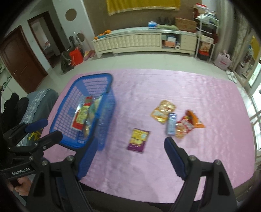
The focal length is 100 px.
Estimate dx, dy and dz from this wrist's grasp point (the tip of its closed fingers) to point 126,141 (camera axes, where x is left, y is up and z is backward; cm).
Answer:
(1.6, -6.2, -17.8)

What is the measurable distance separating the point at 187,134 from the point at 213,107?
17.9 centimetres

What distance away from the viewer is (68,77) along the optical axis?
1429mm

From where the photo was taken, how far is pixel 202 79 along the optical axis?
0.395 meters

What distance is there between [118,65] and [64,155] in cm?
128.7

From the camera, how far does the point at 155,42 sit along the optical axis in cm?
120.6

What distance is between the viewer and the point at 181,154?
3.02 inches

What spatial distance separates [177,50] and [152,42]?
39.8 centimetres

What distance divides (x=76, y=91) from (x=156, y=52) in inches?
57.65

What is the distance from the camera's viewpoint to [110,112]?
13.52 inches

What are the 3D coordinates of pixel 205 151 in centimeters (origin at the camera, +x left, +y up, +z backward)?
(-24.1, -13.3, -23.5)

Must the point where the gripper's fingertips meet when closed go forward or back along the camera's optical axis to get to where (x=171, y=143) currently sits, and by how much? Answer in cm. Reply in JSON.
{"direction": "back", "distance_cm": 3.5}

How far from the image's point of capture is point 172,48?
4.054 feet

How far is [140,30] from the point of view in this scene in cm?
107.4

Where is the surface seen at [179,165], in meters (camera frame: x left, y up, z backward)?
(-0.042, -0.047, -0.070)

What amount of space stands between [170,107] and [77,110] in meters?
0.352

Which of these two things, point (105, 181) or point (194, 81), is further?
point (194, 81)

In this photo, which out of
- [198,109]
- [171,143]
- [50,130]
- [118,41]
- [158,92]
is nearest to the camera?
[171,143]

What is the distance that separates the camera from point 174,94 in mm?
375

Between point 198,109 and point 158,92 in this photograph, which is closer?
point 198,109

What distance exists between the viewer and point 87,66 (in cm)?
146.9

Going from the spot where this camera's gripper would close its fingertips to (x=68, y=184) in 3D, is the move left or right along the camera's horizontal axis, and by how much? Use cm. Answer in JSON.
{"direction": "left", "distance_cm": 4.4}

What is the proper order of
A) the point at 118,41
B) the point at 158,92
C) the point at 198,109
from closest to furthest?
1. the point at 198,109
2. the point at 158,92
3. the point at 118,41

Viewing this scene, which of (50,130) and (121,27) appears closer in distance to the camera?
(50,130)

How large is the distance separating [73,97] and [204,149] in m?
0.496

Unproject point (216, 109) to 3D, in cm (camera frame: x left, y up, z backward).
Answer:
(-35.2, 0.6, -30.1)

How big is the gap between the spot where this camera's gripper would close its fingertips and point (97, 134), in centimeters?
13.8
